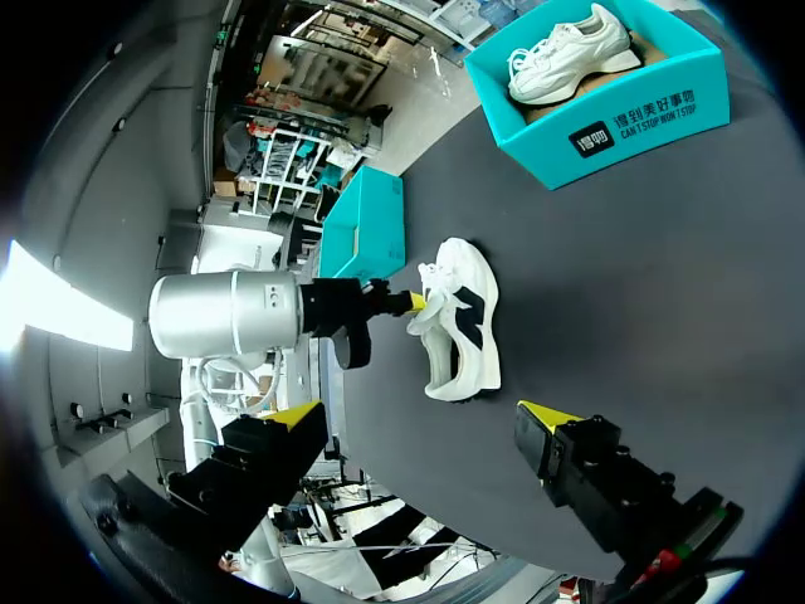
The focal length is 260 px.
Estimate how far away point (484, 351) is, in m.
0.411
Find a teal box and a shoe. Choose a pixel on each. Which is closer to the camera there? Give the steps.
Teal box: pixel (365, 227), depth ≈ 63.0 cm
Shoe: pixel (459, 286), depth ≈ 43.2 cm
Compare the depths: 43.2 < 63.0
Closer: shoe
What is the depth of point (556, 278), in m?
0.353
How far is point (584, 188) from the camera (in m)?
0.312
